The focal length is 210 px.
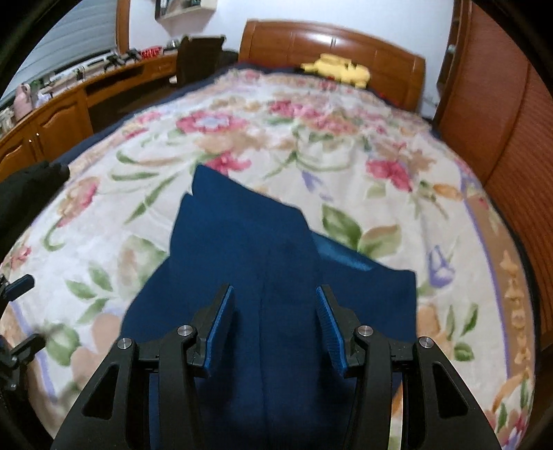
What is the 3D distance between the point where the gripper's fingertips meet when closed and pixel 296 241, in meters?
0.057

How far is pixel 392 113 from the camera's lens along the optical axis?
3.029ft

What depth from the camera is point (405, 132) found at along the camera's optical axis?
71.2 centimetres

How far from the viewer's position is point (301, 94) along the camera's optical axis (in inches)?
35.44

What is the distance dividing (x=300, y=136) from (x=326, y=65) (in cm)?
104.6

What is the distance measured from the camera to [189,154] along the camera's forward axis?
415 millimetres

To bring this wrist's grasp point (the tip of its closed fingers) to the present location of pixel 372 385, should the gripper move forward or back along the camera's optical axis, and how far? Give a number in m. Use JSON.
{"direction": "back", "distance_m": 0.082}

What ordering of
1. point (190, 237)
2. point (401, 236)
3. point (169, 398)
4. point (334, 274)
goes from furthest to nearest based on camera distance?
1. point (401, 236)
2. point (334, 274)
3. point (190, 237)
4. point (169, 398)

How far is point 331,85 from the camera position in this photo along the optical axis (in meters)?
1.053

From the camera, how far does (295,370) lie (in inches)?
4.25

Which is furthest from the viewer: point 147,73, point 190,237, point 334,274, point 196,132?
point 147,73

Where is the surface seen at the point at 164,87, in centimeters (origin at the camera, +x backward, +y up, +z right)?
(-118.6, 113.0, -84.9)

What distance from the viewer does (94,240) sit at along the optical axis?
0.247m

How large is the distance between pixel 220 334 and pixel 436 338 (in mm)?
283

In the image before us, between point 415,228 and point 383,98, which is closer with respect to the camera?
point 415,228

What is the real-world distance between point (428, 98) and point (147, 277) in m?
1.993

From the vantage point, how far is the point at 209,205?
0.203m

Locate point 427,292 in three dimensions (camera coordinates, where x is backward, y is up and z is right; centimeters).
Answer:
(-24.2, -8.4, 21.9)

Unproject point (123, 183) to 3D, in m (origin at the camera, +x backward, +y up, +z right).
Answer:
(-0.337, 0.100, -0.301)

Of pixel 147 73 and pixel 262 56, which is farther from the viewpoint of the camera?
pixel 262 56

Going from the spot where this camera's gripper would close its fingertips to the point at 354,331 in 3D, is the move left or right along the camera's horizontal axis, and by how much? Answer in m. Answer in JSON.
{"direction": "right", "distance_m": 0.030}

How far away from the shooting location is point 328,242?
0.920 ft

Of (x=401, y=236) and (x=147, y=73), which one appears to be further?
(x=147, y=73)

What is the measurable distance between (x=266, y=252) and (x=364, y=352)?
0.111m

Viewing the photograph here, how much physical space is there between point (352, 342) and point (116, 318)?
252 millimetres

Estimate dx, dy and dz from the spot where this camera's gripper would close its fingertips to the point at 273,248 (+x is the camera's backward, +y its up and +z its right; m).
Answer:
(-0.037, 0.026, -0.002)

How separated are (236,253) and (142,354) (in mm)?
110
